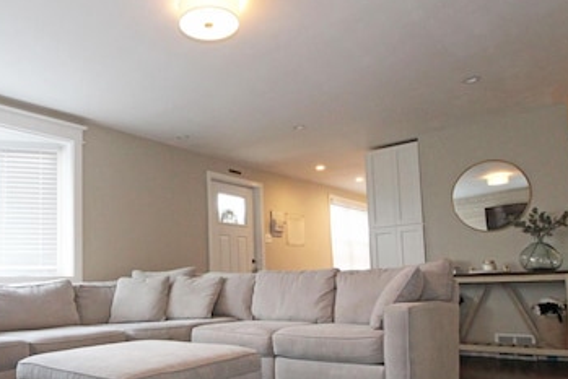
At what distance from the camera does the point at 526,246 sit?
520cm

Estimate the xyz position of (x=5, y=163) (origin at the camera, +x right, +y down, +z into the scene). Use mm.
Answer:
(-2494, -239, 4226)

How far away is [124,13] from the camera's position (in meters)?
2.94

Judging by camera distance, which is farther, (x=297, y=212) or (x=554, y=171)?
(x=297, y=212)

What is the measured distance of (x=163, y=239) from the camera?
5.33 meters

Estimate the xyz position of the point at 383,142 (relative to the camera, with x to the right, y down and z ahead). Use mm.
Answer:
(1100, -512, 6071)

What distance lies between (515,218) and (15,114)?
15.7 ft

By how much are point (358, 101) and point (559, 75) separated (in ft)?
4.98

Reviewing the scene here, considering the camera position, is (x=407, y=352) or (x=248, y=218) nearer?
(x=407, y=352)

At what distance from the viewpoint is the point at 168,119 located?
4.84m

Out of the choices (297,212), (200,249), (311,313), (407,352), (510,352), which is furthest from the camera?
(297,212)

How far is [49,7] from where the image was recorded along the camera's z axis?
2.79m

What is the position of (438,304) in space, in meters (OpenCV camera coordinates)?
(0.89, 0.69, 3.05)

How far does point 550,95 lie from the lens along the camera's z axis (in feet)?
16.0

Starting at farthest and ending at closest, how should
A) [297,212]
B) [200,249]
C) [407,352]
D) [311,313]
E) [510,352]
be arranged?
[297,212], [200,249], [510,352], [311,313], [407,352]

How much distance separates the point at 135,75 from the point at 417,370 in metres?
2.82

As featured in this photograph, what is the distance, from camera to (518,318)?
5081 millimetres

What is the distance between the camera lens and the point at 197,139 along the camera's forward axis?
5.53m

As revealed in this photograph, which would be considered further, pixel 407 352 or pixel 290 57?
pixel 290 57

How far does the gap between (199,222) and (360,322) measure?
3.00 meters

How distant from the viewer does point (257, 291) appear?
3.96m

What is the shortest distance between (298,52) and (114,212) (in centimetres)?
242

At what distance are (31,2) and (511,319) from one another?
489 cm
